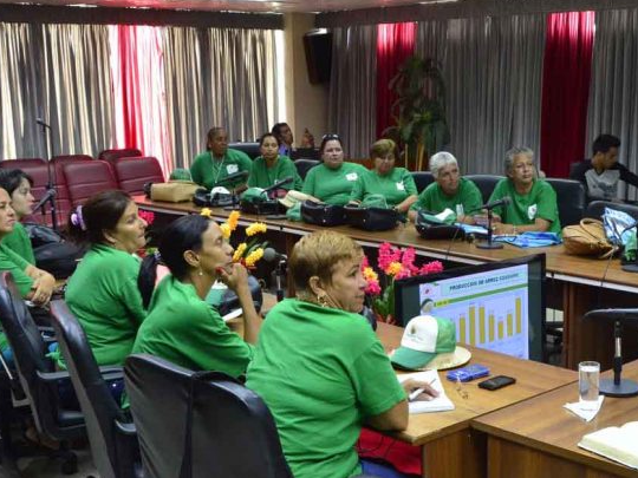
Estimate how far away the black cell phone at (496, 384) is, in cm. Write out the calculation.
Edge pixels: (478, 387), (515, 378)
Real size parallel to the image plane ≈ 10.9 cm
Size in the image = √((515 - 478)² + (387 - 378)²) = 38 px
Focal length ≈ 910 px
Distance from the camera = focal length × real size / size in the image = 910 × 10.9 / 38 = 261.0 cm
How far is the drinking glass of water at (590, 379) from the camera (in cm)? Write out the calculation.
Edge pixels: (589, 360), (588, 401)
Real size parallel to the image plane ≈ 11.0 cm
Size in the image = √((589 - 588)² + (401 - 360)²) = 41 px
Distance from the camera = focal length × real size / size in the image = 910 × 11.0 / 41 = 244.1 cm
